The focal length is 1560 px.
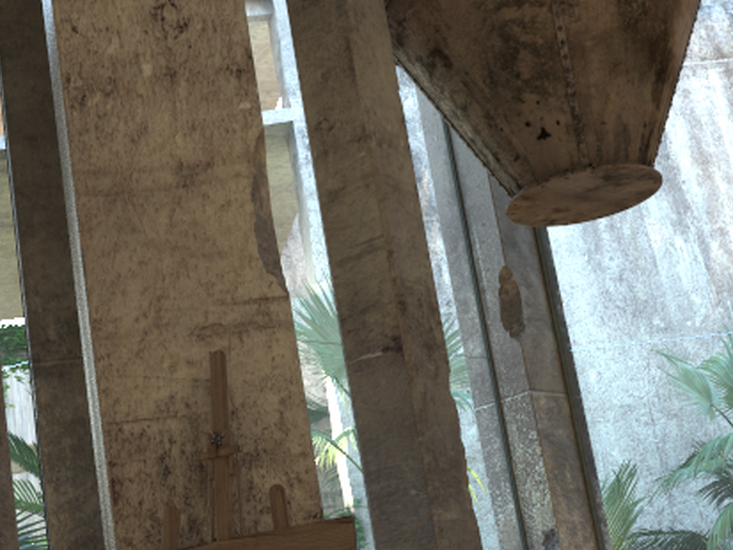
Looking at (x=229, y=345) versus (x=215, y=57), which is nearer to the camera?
(x=229, y=345)

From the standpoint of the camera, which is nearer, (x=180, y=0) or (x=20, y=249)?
(x=180, y=0)

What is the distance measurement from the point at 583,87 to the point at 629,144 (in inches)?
15.5

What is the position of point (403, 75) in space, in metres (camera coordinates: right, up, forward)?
(1.13, 6.36, 50.72)

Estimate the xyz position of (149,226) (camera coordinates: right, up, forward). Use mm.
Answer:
(-675, 151, 4826)

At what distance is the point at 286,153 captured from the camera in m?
48.0

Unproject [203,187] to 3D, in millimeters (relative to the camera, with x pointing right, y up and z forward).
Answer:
(-515, 275, 4899)

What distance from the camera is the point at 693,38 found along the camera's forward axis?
54.4 metres

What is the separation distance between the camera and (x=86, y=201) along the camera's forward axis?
482 centimetres

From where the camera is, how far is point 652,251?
52.7 metres

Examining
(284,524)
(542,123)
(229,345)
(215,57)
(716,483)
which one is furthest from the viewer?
(716,483)

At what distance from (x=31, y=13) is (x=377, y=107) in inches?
118

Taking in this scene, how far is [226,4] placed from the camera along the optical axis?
16.8 feet

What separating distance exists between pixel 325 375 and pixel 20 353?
30.0 ft

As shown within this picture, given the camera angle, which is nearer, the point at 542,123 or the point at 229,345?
the point at 229,345

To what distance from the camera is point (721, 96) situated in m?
54.4

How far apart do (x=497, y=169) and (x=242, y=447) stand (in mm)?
4448

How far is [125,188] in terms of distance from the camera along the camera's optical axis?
15.9ft

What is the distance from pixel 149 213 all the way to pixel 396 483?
6.31 feet

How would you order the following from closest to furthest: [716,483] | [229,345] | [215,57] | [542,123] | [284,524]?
1. [284,524]
2. [229,345]
3. [215,57]
4. [542,123]
5. [716,483]

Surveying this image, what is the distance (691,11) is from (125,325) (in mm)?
4796

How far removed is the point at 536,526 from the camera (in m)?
10.5

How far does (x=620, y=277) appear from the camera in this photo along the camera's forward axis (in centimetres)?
5038
